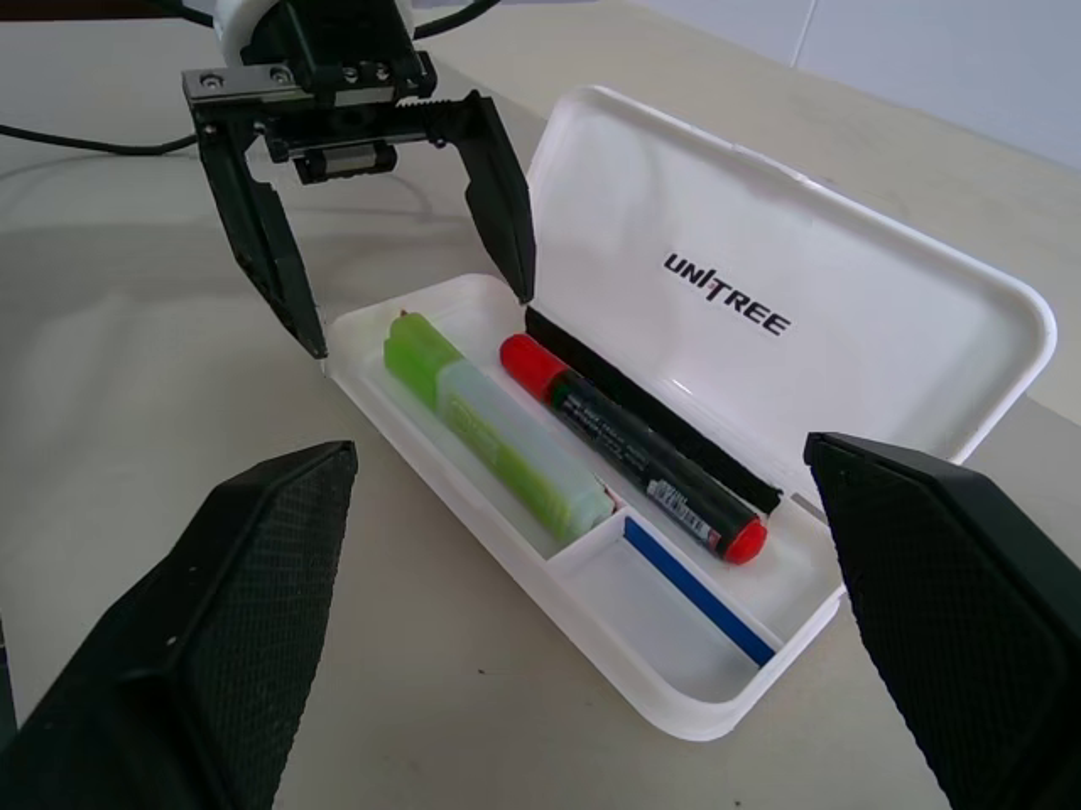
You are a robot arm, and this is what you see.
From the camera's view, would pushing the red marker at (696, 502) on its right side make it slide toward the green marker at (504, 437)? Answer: yes
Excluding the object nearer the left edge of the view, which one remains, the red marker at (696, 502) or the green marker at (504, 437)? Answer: the red marker
